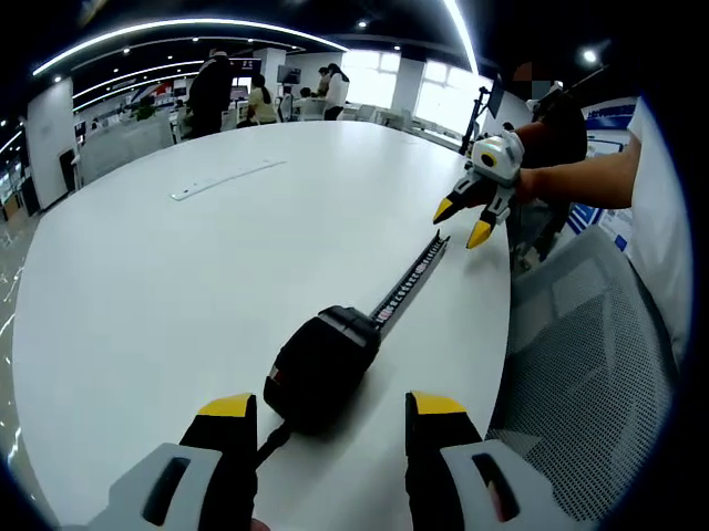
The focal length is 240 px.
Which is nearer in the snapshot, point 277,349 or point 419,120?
point 277,349

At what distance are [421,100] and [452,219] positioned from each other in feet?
17.952

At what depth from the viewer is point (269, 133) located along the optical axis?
31.99 inches

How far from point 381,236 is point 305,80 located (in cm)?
644.4

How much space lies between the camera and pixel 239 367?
0.179 meters

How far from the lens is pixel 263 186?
16.61 inches

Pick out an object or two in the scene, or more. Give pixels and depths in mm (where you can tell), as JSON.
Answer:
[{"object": "case", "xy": [321, 365], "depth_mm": 117}, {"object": "grey mesh chair", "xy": [599, 365]}]

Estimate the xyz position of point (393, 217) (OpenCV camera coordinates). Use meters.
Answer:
(0.093, -0.114, 0.410)

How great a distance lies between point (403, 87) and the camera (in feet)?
12.936

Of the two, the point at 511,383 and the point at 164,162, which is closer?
the point at 511,383

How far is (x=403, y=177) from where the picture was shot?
0.603 meters

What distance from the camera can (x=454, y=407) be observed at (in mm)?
85

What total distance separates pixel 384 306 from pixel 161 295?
254 millimetres

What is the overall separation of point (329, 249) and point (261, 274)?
97mm

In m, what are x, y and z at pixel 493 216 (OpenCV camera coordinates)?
(0.233, -0.098, 0.300)

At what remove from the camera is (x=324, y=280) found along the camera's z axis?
26.9 cm

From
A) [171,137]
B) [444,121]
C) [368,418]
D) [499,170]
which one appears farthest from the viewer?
[444,121]

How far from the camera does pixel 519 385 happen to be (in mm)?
195
